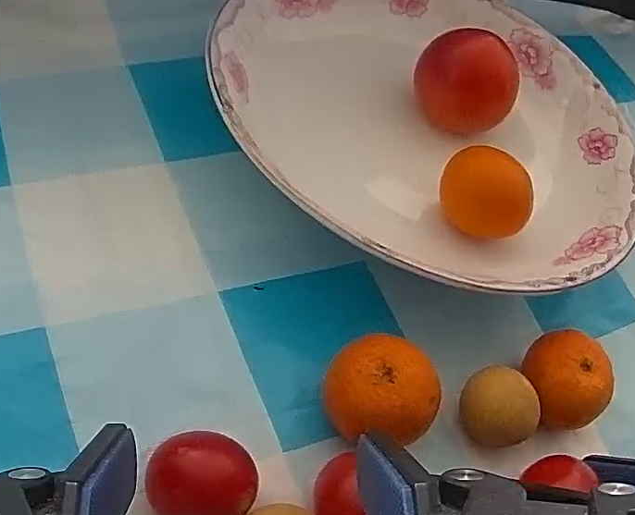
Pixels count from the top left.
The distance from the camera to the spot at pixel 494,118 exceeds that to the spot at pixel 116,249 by 57 millimeters.
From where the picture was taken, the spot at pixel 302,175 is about 241 millimeters away.
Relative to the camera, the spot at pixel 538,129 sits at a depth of 295 millimeters.
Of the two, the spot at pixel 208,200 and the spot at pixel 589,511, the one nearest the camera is the spot at pixel 589,511.
